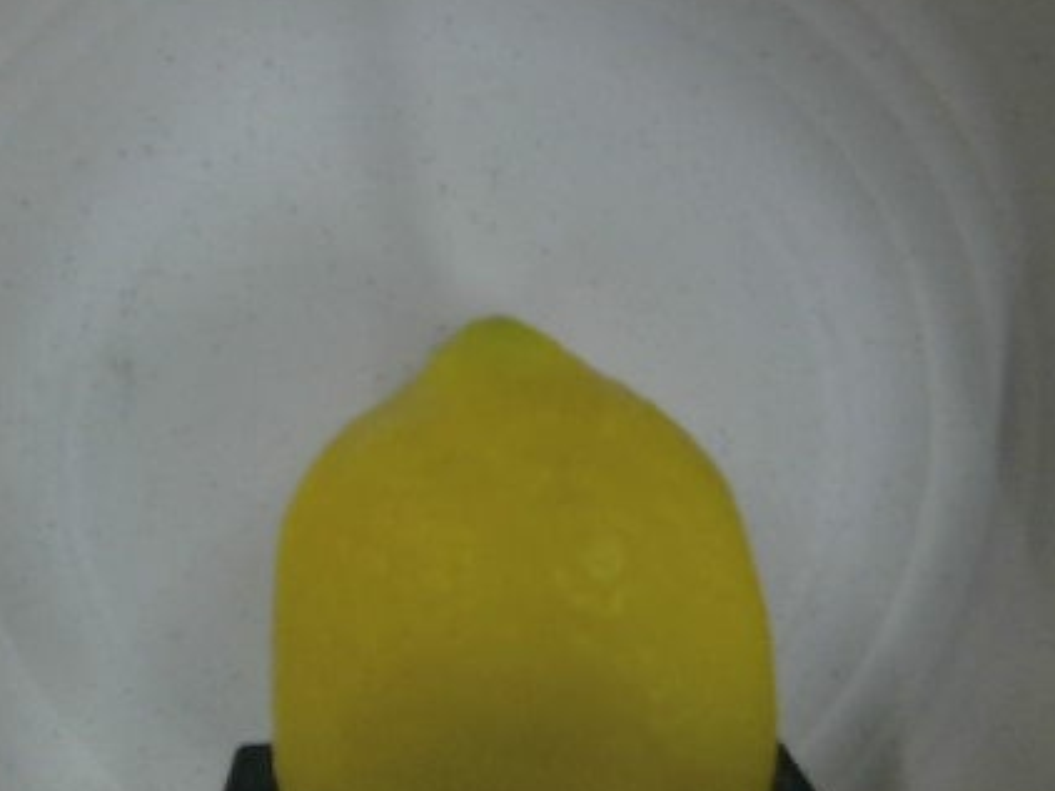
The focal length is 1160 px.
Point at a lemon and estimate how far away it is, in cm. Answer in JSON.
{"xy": [525, 697], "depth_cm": 12.2}
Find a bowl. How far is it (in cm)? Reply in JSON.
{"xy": [230, 91], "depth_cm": 15.7}
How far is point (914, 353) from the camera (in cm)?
17.1
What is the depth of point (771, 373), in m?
0.171
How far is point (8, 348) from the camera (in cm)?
16.2
